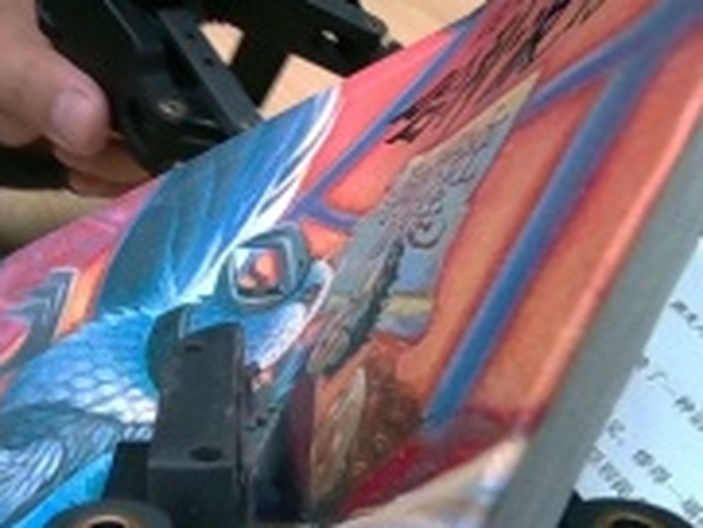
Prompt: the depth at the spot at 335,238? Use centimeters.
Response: 14.6 cm

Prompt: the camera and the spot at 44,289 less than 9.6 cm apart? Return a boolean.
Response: false

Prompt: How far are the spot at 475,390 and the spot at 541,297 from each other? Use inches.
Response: 0.3 in

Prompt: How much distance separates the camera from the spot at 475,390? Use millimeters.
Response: 68 mm

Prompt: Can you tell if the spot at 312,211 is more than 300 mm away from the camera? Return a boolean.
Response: false

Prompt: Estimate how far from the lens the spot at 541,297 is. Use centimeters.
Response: 6.6 cm

